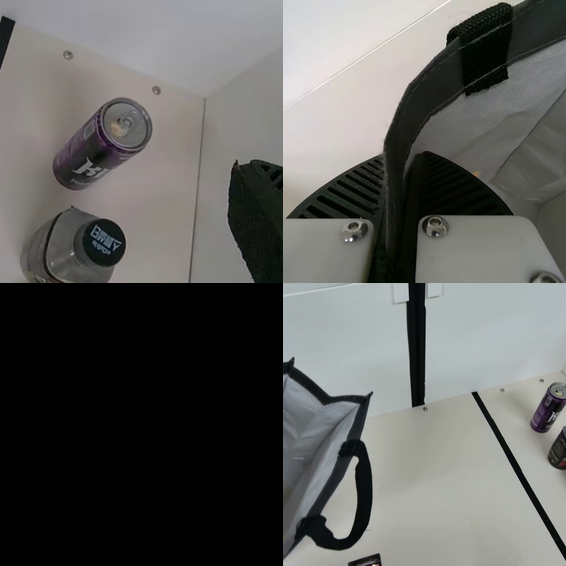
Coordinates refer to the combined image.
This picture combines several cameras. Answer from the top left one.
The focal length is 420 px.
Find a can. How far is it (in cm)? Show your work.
Position in the image: (100, 146)
Edge pixels: (82, 127), (120, 164)
Apparent size = sqrt((120 - 82)^2 + (164 - 127)^2) = 53 px
True size ≈ 5.3 cm
Distance = focal length * true size / apparent size = 420 * 5.3 / 53 = 42.0 cm
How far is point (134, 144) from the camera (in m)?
0.393
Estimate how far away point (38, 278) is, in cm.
39.4
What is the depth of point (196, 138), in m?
0.622
